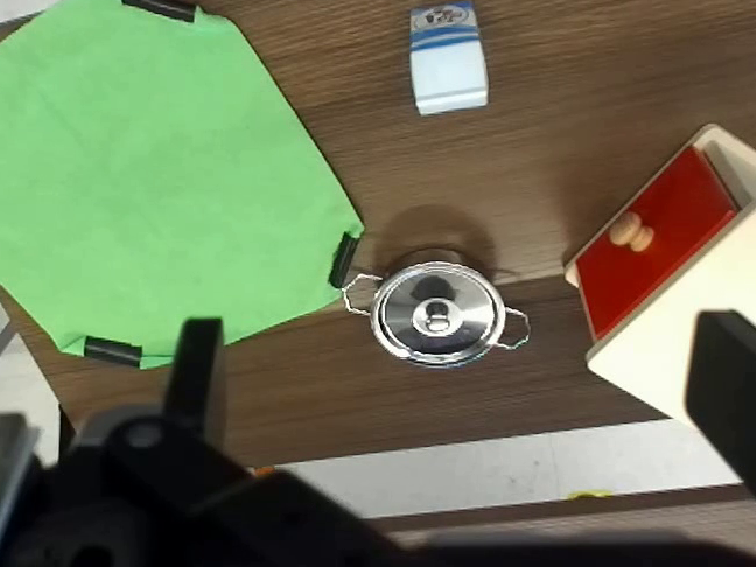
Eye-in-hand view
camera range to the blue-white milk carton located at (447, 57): 486 mm.
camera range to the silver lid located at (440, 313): 666 mm.
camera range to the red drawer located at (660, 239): 544 mm.
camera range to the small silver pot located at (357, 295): 685 mm.
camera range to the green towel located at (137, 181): 643 mm.
